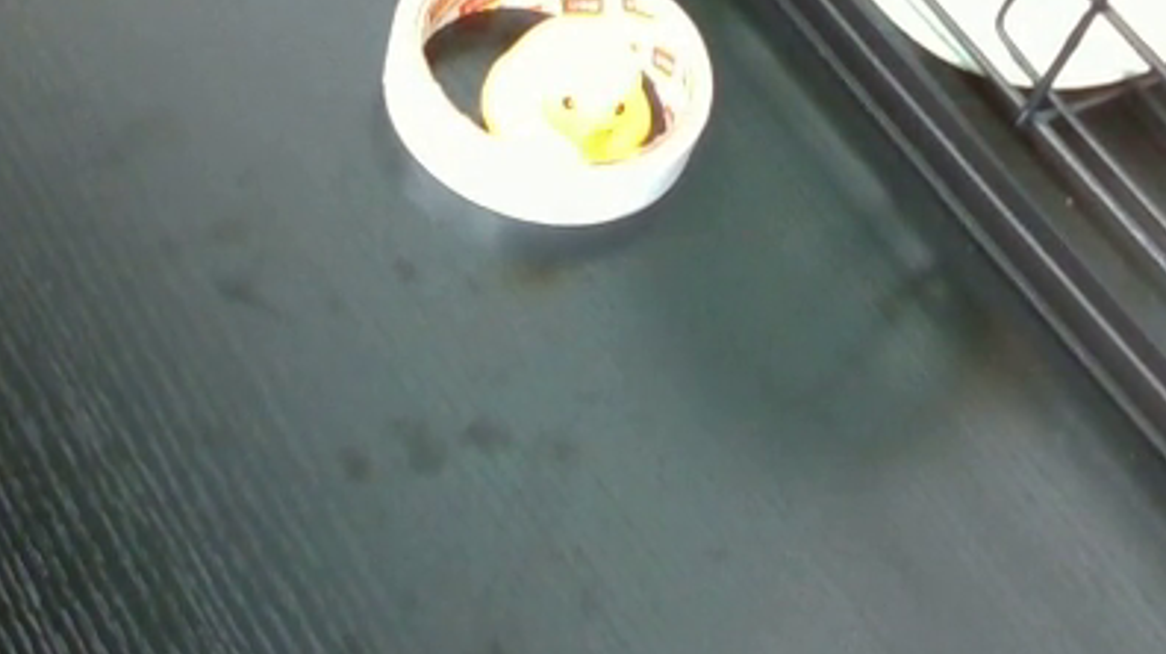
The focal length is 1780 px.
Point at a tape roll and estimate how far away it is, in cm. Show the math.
Position in the image: (537, 181)
Endpoints: (395, 12), (691, 150)
Size in pixels = √((691 - 395)² + (150 - 12)²) = 327 px
True size ≈ 9.1 cm
Depth = focal length · true size / size in pixels = 1780 · 9.1 / 327 = 49.5 cm
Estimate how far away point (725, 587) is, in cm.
45.6
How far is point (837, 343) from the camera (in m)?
0.51
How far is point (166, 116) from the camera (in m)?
0.49
